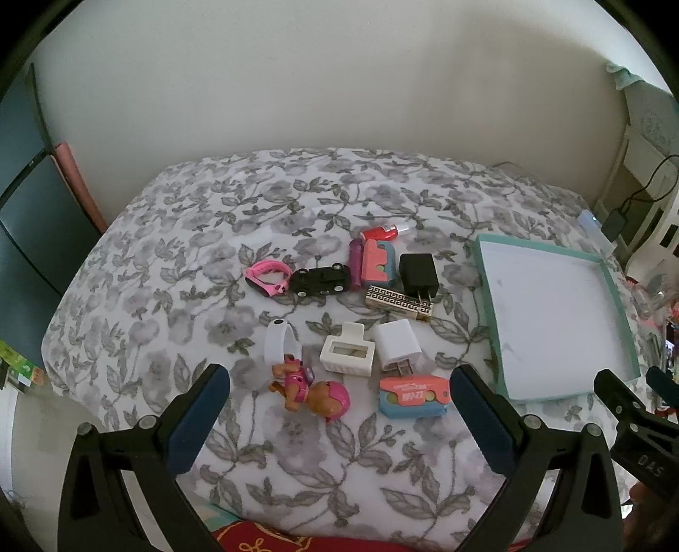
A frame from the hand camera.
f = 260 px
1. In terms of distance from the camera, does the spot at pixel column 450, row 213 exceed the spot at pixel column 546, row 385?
Yep
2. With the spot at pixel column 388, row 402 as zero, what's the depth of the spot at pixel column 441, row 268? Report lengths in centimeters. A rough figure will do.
11 centimeters
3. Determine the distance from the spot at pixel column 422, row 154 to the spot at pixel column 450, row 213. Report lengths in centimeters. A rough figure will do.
26 centimeters
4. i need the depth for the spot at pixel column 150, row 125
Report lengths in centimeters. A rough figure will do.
57 centimeters
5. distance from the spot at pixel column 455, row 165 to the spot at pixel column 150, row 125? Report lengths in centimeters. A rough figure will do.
94 centimeters
